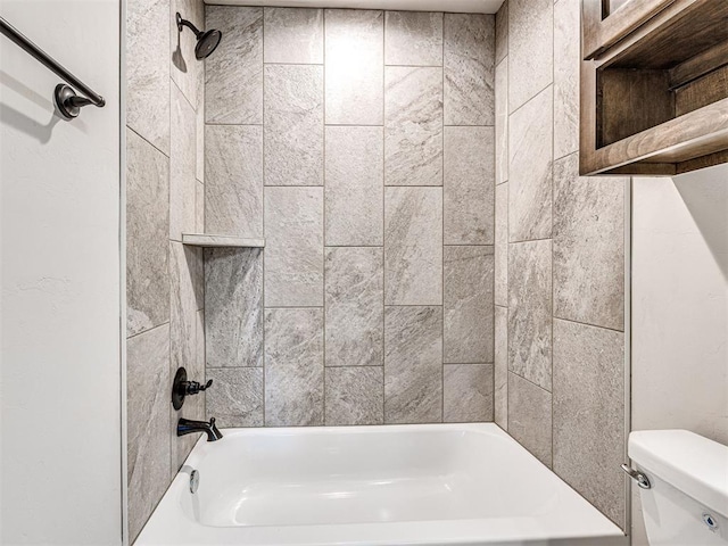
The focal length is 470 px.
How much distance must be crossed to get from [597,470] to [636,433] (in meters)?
0.40

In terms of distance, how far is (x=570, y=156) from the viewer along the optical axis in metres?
1.56

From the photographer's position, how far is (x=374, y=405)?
7.23 ft

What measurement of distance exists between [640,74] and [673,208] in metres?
0.32

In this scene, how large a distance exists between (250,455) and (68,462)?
4.20ft

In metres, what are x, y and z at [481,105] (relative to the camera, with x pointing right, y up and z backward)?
(0.56, 0.80, -2.23)

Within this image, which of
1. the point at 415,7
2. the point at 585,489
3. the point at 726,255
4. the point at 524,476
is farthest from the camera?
the point at 415,7

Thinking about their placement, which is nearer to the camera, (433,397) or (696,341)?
(696,341)

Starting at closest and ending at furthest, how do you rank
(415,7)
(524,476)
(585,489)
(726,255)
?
(726,255)
(585,489)
(524,476)
(415,7)

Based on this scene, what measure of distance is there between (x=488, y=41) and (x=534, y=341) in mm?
1425

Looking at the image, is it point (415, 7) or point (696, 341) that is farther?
point (415, 7)

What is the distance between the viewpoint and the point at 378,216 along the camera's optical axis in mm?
2189

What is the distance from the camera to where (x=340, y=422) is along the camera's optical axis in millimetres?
2193

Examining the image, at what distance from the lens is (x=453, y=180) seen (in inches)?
87.4

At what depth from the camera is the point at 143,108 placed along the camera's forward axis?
1.33 m

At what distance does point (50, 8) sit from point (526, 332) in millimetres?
1752

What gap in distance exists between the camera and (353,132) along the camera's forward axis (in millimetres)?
2172

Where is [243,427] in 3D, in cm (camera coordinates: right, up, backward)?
(-55, -71, -217)

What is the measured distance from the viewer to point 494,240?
2238 millimetres

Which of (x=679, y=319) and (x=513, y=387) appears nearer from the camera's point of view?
(x=679, y=319)

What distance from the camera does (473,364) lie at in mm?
2238

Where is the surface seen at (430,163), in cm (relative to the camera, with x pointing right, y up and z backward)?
(31, 51, -220)

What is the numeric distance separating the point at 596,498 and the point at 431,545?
21.5 inches
